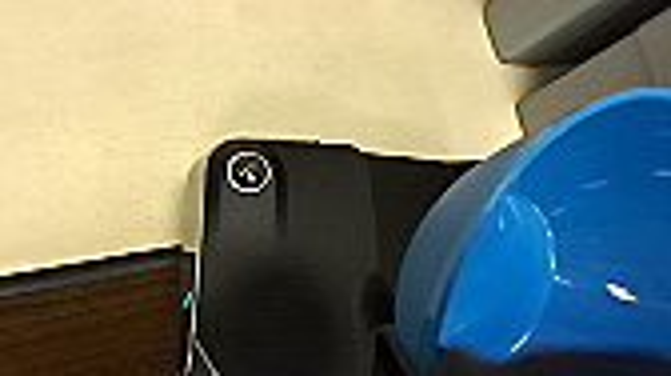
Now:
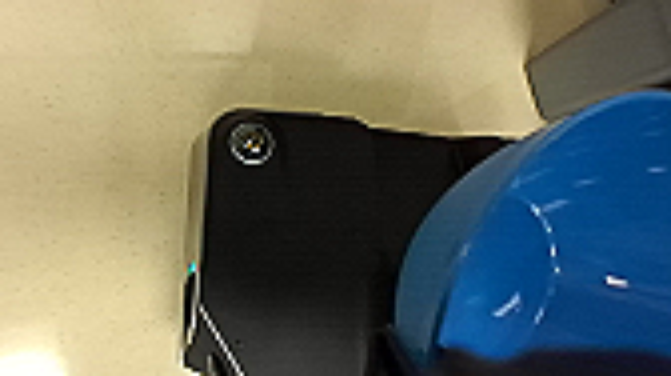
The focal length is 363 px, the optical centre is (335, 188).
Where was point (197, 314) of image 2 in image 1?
[193, 349]
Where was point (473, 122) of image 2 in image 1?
[459, 145]
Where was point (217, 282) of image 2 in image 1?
[213, 317]
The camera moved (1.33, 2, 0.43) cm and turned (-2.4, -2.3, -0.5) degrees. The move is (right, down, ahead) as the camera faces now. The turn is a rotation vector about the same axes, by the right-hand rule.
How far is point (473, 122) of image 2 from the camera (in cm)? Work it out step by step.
Match in image 1: (459, 145)
Lens distortion: small
With the camera's turn undone = (459, 145) rotated by (2.4, 2.3, 0.5) degrees = (477, 130)
Parallax in y = 130 - 122 = 8 px, too small to triangulate
Estimated depth ~ 91.4 cm
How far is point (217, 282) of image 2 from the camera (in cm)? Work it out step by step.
Match in image 1: (213, 317)
Lens distortion: small
With the camera's turn undone = (213, 317) rotated by (2.4, 2.3, 0.5) degrees = (230, 298)
Parallax in y = 298 - 282 = 16 px
Pixels from centre = 298 - 188 = 110 px
Depth = (focal length * move down - pixels from centre * move ahead) / parallax = (363 * 2 - 110 * 0.43) / 16 = (726 - 47.3) / 16 = 678.7 / 16 = 42.4 cm
